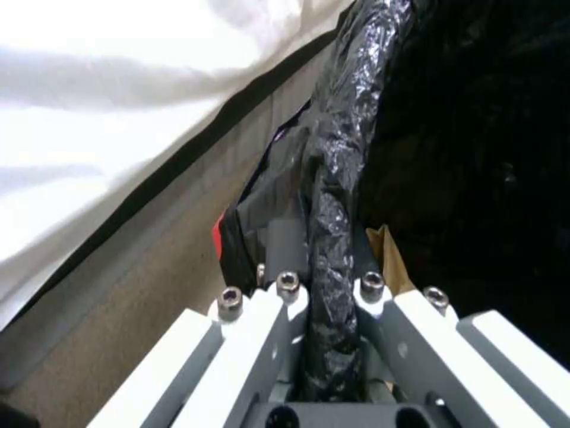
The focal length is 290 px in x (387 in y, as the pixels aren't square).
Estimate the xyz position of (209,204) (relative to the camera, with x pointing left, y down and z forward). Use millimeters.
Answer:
(168, -15, 646)

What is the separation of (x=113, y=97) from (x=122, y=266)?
359 mm

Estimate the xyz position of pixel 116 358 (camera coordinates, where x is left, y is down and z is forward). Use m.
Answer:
(0.274, 0.176, 0.467)

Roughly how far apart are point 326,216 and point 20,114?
0.682 feet

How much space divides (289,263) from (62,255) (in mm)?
243

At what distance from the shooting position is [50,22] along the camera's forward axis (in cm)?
18.4

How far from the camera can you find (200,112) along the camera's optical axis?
31.7cm

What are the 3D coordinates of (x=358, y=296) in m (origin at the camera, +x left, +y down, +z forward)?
(-0.025, 0.021, 0.096)

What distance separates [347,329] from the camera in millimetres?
89

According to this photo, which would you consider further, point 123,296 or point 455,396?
point 123,296

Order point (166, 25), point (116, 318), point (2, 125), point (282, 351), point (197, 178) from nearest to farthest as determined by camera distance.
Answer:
point (282, 351) < point (2, 125) < point (166, 25) < point (116, 318) < point (197, 178)

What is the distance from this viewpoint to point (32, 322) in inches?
16.34

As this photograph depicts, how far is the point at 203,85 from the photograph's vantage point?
1.004 feet

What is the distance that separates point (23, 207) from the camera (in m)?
0.20

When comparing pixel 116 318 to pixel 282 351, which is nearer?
pixel 282 351

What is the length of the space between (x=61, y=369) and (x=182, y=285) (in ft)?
0.66

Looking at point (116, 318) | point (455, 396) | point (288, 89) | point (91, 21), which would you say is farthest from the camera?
point (288, 89)

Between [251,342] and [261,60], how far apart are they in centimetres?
35.2

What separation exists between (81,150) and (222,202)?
43.8 cm

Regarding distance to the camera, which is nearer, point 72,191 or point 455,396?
point 455,396

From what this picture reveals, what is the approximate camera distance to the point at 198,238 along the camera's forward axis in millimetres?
599

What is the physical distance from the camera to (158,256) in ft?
1.85

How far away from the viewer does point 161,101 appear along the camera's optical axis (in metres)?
0.27
